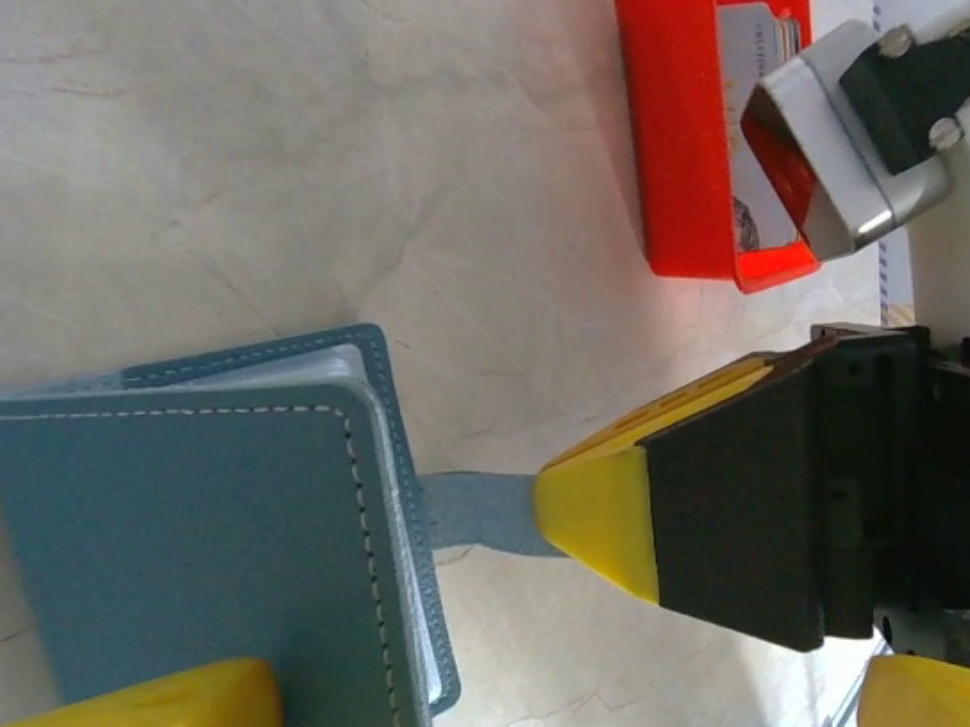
Should a planner that only sees the left half of the picture be able to grasp the red tray near (677, 143)? No
Is the gripper's left side, from the camera's view, the side facing the credit cards near (760, 31)? No
If this photo were printed mirror-reversed across a two-page spread, which page would the red tray near (677, 143) be on, left or right? Left
